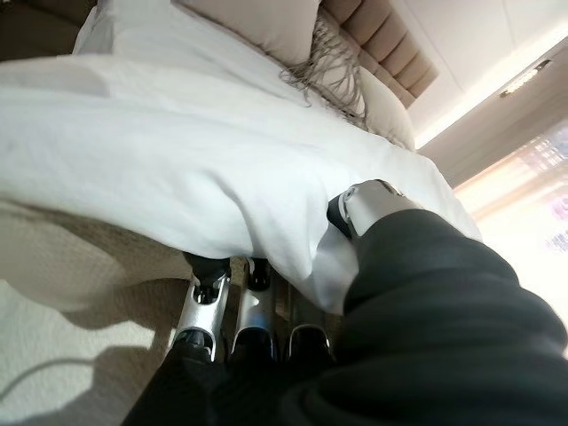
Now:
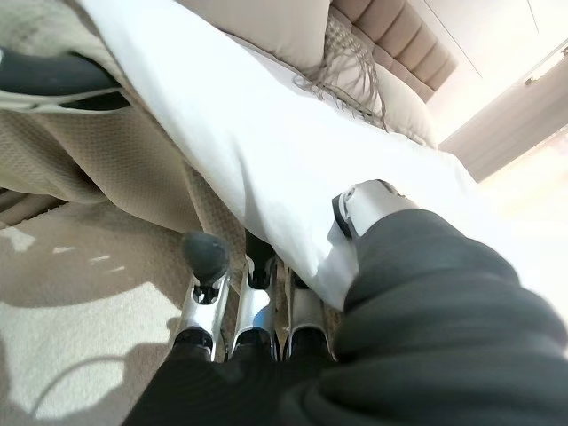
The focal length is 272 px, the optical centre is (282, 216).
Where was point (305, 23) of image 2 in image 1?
[294, 20]
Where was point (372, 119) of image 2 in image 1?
[354, 120]
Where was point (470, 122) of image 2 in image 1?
[448, 130]
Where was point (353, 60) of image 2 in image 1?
[339, 61]
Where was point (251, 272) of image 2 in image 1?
moved
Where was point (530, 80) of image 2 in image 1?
[505, 93]
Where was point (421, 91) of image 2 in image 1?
[402, 97]
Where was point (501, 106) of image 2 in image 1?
[477, 117]
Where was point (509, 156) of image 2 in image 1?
[483, 165]
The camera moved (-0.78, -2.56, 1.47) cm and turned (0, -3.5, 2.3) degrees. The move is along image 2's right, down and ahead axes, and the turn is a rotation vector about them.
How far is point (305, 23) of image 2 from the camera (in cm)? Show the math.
Same point in image 1: (294, 20)
Lens distortion: small
With the camera's turn undone = (294, 20) rotated by (0, 3.5, -2.3) degrees = (303, 19)
Parallax in y = 19 − 23 = -4 px, too small to triangulate
Depth ≈ 98.7 cm
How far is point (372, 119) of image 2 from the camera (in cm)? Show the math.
Same point in image 1: (354, 120)
Lens distortion: small
With the camera's turn undone = (354, 120) rotated by (0, 3.5, -2.3) degrees = (368, 115)
Parallax in x = 368 − 372 = -4 px, too small to triangulate
Depth ≈ 124.2 cm
